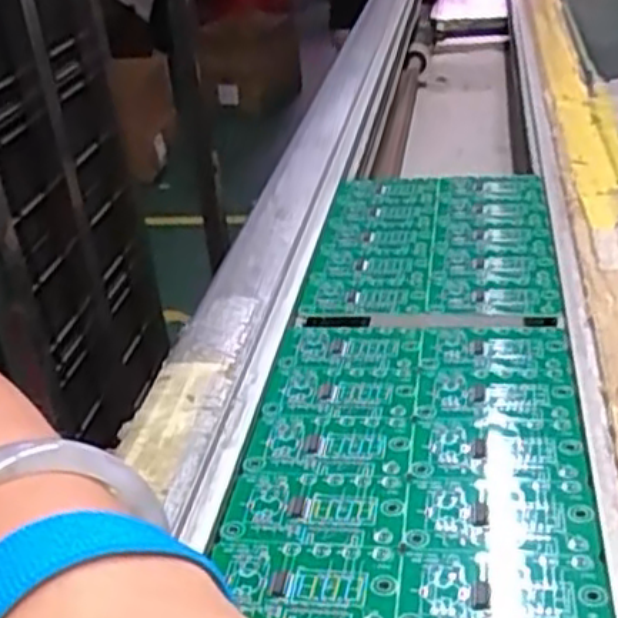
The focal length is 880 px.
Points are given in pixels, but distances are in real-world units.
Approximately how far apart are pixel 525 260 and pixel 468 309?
0.063 metres

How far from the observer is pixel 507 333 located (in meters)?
0.401

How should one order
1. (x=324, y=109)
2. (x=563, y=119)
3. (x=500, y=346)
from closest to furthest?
(x=500, y=346) → (x=563, y=119) → (x=324, y=109)

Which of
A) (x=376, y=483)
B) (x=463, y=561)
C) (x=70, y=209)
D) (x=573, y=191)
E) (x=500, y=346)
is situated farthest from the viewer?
(x=70, y=209)

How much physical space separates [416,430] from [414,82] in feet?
3.235

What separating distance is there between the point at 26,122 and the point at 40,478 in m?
0.766

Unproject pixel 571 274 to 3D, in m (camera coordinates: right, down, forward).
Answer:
(0.128, -0.016, 0.435)

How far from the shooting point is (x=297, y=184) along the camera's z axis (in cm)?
58.3

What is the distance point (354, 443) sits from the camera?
0.338m

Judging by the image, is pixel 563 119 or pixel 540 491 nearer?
pixel 540 491

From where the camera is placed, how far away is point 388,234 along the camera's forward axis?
20.25 inches

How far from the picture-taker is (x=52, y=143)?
0.925m

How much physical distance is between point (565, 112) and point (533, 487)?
0.430m

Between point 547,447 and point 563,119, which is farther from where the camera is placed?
point 563,119

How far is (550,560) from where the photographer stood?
271mm

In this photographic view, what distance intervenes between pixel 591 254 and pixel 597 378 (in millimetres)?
104

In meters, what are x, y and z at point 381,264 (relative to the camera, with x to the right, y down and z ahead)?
(0.039, -0.023, 0.479)

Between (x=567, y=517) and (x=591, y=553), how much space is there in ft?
0.058

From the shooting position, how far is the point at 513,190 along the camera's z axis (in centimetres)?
55.7

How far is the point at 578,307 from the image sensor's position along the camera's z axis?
406 mm

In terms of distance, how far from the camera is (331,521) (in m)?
0.298

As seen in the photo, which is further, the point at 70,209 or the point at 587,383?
the point at 70,209

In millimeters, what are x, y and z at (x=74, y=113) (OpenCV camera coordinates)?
(-286, -236, 1103)
